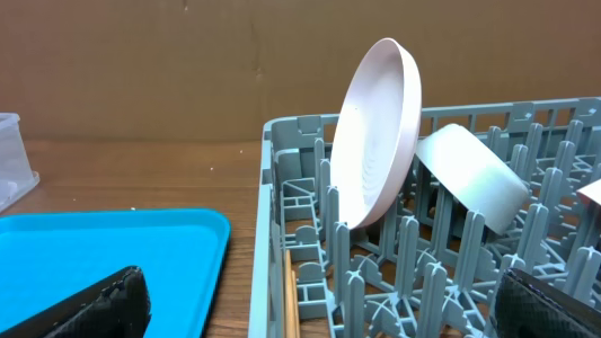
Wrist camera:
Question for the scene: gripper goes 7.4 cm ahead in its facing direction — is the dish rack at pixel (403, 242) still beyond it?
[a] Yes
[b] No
a

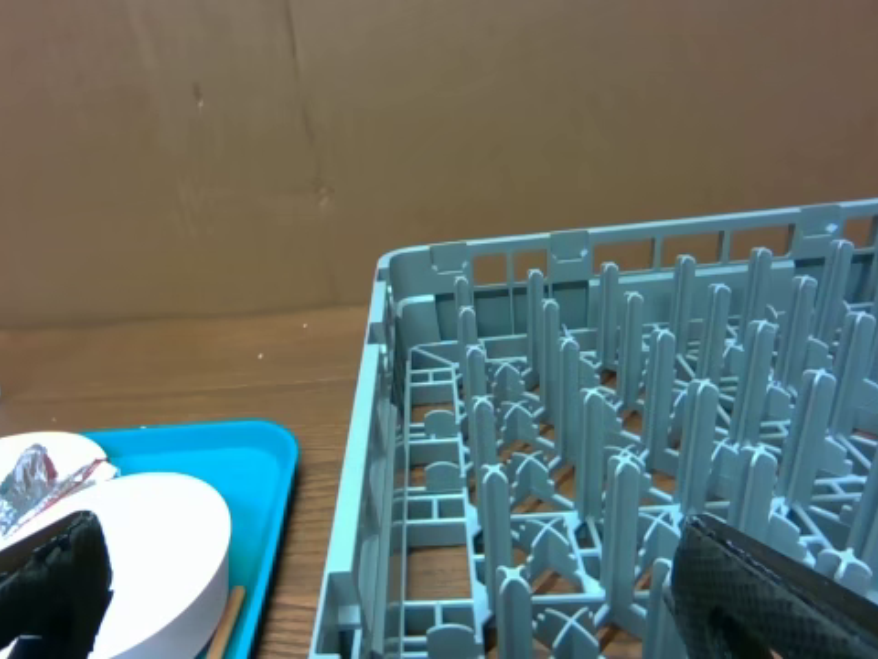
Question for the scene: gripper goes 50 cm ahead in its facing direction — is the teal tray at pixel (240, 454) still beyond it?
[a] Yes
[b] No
b

